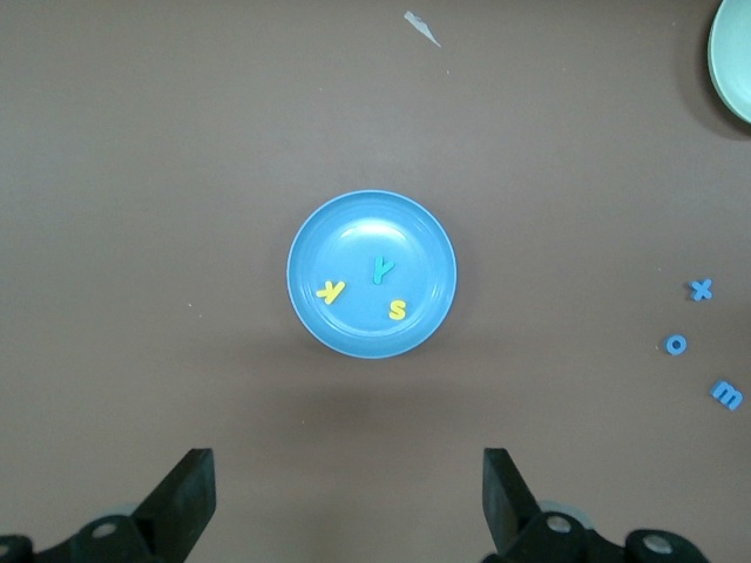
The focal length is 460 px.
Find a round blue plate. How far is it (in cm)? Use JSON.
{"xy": [352, 323], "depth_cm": 55.5}
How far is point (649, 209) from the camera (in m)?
0.555
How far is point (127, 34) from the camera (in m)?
0.522
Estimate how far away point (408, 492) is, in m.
0.589
